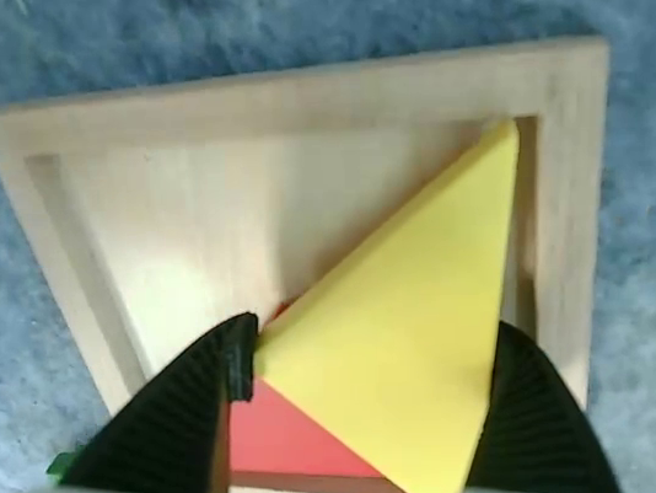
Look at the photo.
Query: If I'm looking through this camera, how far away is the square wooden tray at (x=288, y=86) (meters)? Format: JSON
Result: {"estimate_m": 0.086}
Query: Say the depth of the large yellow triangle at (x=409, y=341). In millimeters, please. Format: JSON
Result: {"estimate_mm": 102}
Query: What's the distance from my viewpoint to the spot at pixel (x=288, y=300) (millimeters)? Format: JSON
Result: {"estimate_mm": 118}
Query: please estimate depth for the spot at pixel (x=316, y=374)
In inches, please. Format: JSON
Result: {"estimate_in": 4.3}
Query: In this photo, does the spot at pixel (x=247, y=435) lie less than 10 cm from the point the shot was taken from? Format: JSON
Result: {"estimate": false}
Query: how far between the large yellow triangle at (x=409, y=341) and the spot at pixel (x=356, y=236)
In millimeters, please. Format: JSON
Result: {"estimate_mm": 22}
